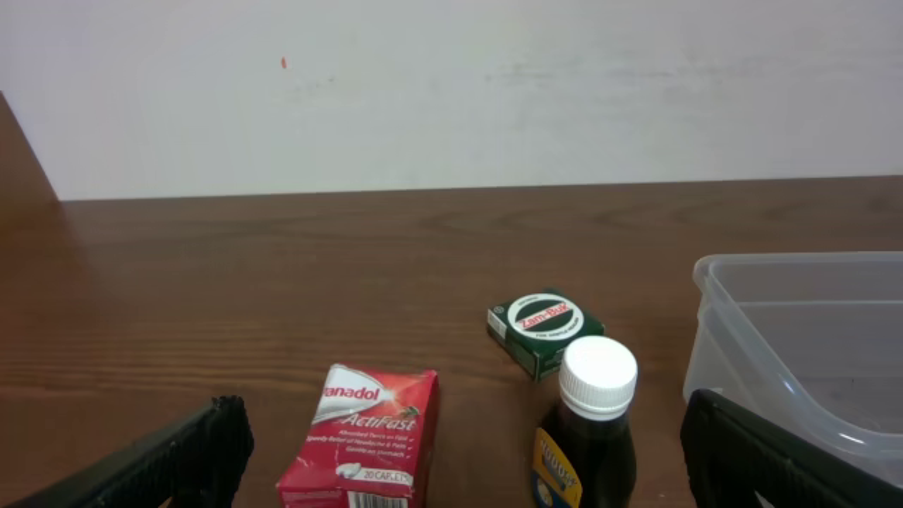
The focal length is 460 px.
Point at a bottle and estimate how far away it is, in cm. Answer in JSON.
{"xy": [584, 459], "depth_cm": 19.5}
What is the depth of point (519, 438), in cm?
28.6
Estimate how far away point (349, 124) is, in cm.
59.3
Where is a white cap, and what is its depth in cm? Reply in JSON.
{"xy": [597, 378], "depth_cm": 17.9}
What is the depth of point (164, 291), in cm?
44.5
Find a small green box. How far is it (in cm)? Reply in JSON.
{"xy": [538, 322], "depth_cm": 34.0}
